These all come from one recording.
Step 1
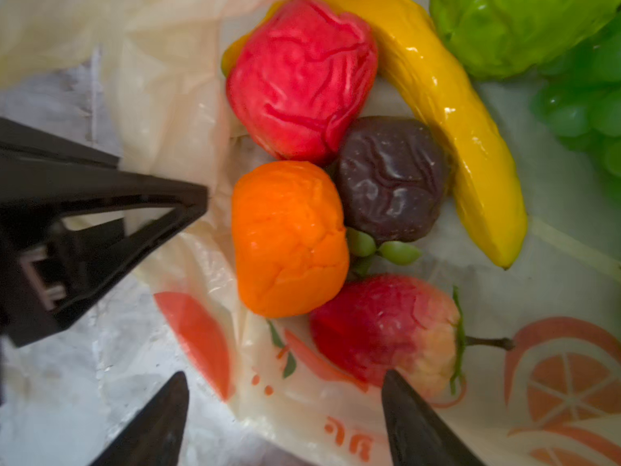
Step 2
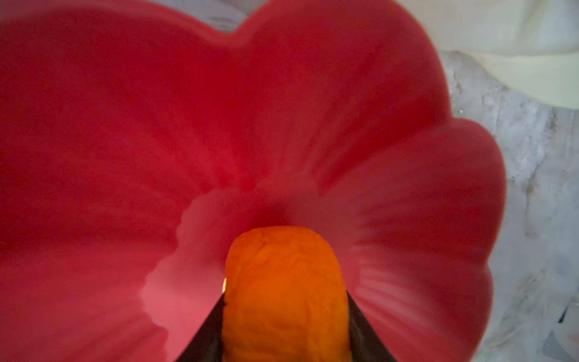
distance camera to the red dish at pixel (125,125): 6.4 cm
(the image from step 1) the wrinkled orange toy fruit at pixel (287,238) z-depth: 10.0 cm
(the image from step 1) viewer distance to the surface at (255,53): 11.3 cm
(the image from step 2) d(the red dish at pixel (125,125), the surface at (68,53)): 2.2 cm
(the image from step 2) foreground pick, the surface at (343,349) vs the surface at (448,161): the surface at (343,349)
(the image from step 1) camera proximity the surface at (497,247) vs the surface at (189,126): the surface at (189,126)
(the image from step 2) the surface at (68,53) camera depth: 4.6 cm
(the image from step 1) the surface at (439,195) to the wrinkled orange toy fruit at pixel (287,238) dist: 6.6 cm
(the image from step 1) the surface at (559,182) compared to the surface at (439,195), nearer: the surface at (439,195)
